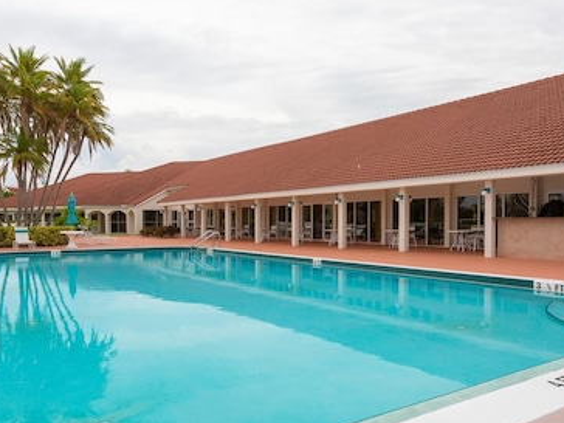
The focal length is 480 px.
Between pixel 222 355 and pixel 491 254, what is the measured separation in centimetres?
1149

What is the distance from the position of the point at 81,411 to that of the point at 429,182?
1349 cm

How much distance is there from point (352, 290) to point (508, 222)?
701 cm

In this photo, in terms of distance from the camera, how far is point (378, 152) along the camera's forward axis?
1994 centimetres

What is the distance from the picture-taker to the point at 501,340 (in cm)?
693

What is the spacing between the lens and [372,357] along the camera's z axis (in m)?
6.16

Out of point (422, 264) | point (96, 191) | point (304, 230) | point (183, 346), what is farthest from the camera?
point (96, 191)

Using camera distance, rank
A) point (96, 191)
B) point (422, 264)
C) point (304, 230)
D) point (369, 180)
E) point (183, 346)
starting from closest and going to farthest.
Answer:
point (183, 346) → point (422, 264) → point (369, 180) → point (304, 230) → point (96, 191)

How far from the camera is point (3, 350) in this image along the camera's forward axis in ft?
20.0

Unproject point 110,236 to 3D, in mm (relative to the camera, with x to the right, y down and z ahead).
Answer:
(-12183, 1779, 32966)

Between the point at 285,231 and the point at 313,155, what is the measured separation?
4736mm

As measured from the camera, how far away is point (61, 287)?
1175 centimetres

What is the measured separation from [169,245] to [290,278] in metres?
12.0

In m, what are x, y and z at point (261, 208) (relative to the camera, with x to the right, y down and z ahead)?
(-1.13, -0.12, 24.69)

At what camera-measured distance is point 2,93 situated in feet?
84.0

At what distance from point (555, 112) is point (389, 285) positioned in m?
8.62

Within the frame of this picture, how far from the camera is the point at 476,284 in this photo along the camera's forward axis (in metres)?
11.4

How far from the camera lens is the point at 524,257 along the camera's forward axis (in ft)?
49.0

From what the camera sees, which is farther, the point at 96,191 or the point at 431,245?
the point at 96,191

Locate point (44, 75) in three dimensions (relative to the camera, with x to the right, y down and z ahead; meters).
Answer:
(-13.35, -7.62, 26.15)

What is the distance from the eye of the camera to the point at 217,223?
30014 mm

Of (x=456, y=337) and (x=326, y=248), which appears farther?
(x=326, y=248)
